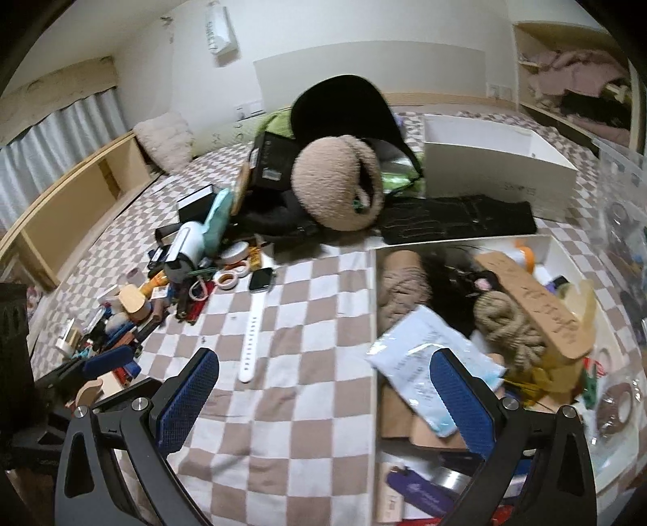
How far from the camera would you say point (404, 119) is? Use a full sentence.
Along the camera's viewing axis, point (404, 119) is 81.6 centimeters out.
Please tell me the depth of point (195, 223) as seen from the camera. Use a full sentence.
In camera coordinates, point (195, 223) has a depth of 43.3 centimeters.
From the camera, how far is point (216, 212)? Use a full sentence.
The camera sees point (216, 212) at a depth of 36.6 centimeters.
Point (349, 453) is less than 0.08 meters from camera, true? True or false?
false
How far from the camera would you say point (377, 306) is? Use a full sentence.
In camera coordinates, point (377, 306) has a depth of 23.6 centimeters.
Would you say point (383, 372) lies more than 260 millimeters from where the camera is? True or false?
false
